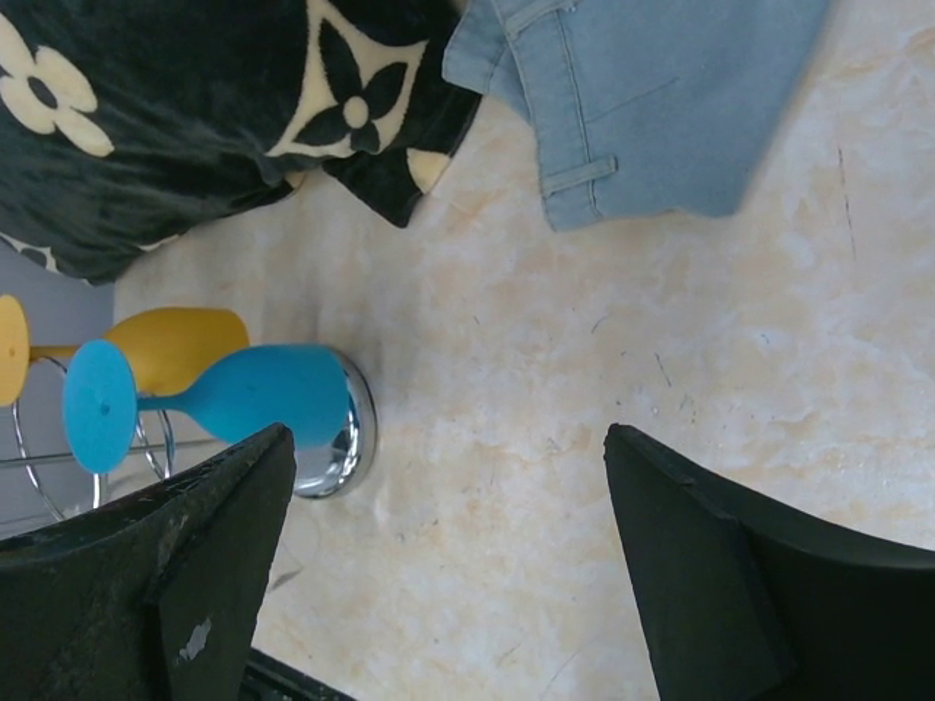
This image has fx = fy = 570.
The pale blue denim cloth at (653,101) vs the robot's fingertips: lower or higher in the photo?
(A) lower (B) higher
(B) higher
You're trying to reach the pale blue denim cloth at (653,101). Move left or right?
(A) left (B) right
(B) right
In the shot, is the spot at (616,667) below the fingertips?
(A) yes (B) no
(A) yes
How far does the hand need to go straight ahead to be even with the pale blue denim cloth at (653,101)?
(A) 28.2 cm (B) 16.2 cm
(A) 28.2 cm
